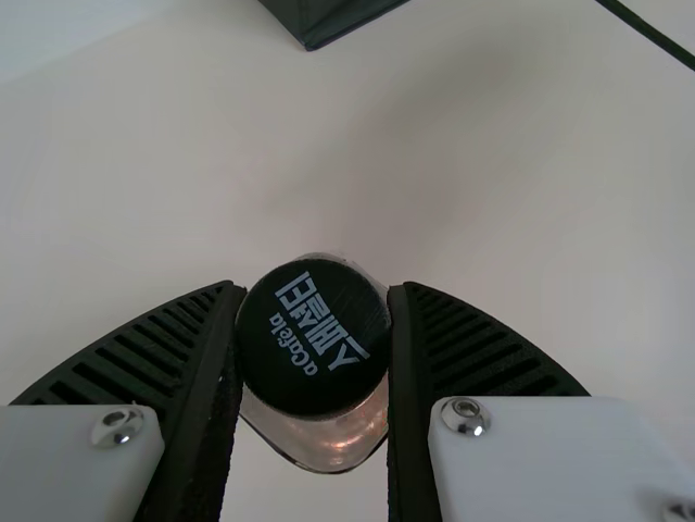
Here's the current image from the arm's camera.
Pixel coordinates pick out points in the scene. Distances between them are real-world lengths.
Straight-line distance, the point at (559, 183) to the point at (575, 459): thirty-four centimetres.
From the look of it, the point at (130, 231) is thirty-three centimetres from the camera.
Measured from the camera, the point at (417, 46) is forty-one centimetres away.
